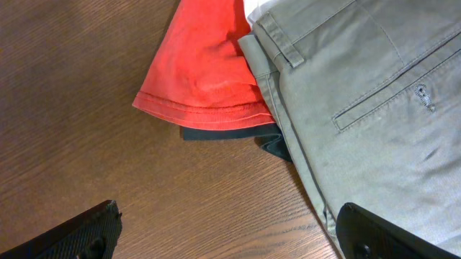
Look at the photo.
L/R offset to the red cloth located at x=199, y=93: left by 3 cm
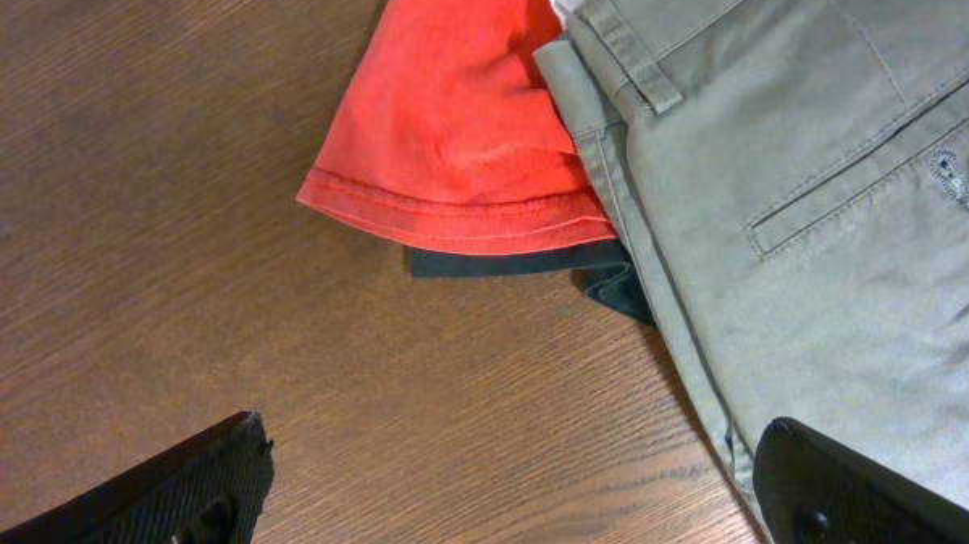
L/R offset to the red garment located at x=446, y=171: left by 3 cm
